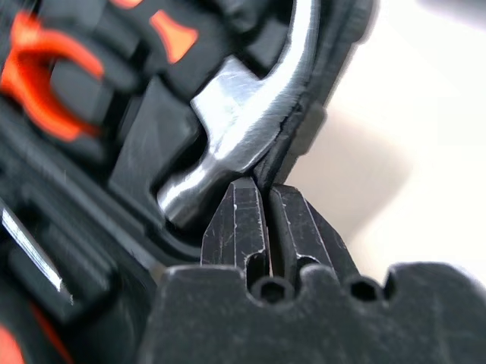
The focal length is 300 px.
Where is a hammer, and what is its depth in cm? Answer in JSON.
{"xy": [247, 125], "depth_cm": 9.8}
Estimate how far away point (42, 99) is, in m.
0.15
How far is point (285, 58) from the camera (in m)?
0.09
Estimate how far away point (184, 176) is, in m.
0.11
